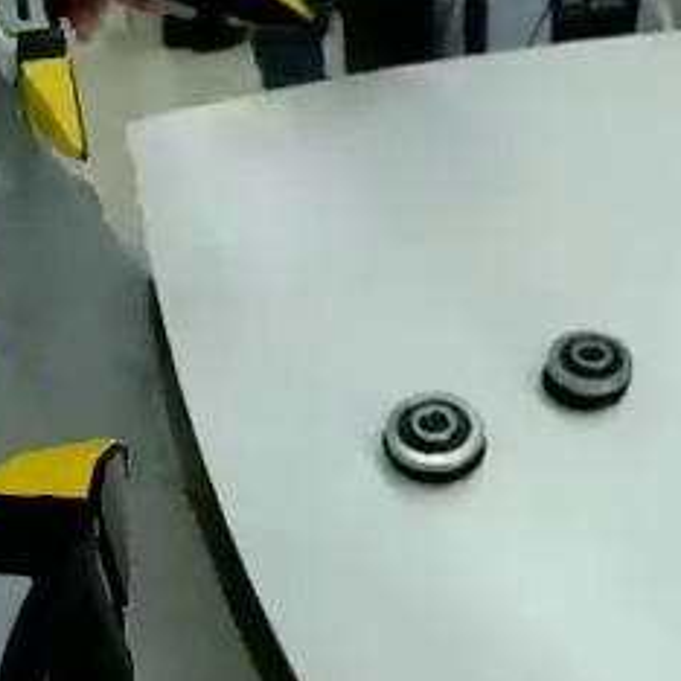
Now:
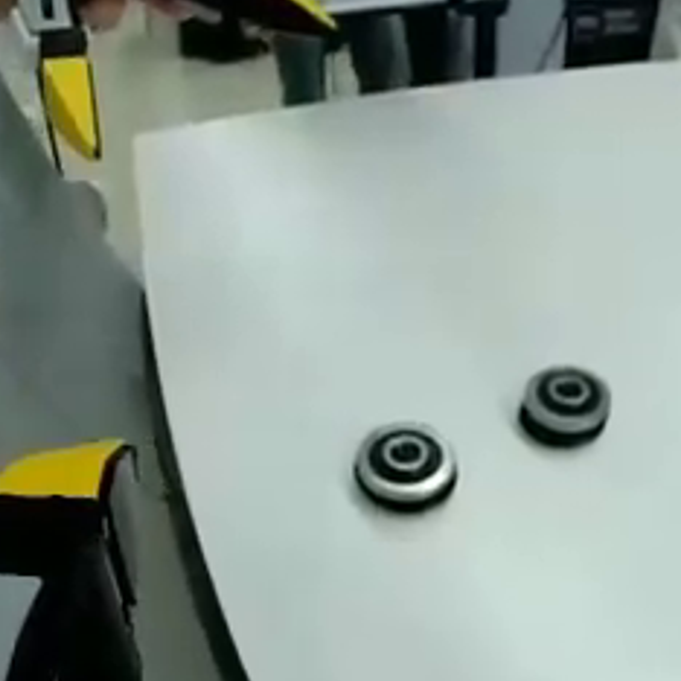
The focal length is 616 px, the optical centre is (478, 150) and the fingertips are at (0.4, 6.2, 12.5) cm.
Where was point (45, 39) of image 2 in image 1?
[22, 40]
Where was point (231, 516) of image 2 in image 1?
[261, 495]
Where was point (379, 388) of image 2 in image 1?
[400, 361]
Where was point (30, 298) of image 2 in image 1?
[29, 295]
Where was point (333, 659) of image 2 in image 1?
[371, 635]
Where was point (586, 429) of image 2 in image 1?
[610, 392]
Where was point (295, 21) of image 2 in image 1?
[272, 14]
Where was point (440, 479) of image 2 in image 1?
[470, 449]
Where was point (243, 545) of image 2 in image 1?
[272, 524]
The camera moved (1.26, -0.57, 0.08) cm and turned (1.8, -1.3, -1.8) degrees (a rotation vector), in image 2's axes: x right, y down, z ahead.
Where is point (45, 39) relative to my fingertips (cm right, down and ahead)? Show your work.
Same point in image 1: (22, 40)
Lens distortion: too large to triangulate
Depth ≈ 22.9 cm
Right of the camera ≈ -19.9 cm
Down from the camera ≈ -5.1 cm
Offset = (right, down, depth) − fingertips = (-19.9, -5.1, 22.9) − (0.4, 6.2, 12.5) = (-20.3, -11.3, 10.4) cm
Between the fingers? no
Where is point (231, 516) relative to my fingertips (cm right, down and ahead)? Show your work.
Same point in image 1: (261, 495)
Lens distortion: too large to triangulate
Depth ≈ 21.2 cm
Right of the camera ≈ -10.5 cm
Down from the camera ≈ 15.5 cm
Offset = (right, down, depth) − fingertips = (-10.5, 15.5, 21.2) − (0.4, 6.2, 12.5) = (-10.9, 9.3, 8.7) cm
Between the fingers? no
